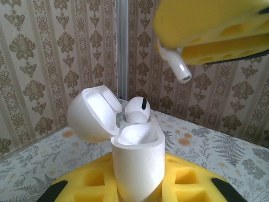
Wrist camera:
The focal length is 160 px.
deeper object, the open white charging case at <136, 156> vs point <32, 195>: point <32, 195>
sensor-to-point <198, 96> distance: 68.1cm
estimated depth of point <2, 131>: 48.3cm
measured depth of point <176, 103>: 75.4cm
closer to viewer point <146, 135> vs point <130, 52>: point <146, 135>
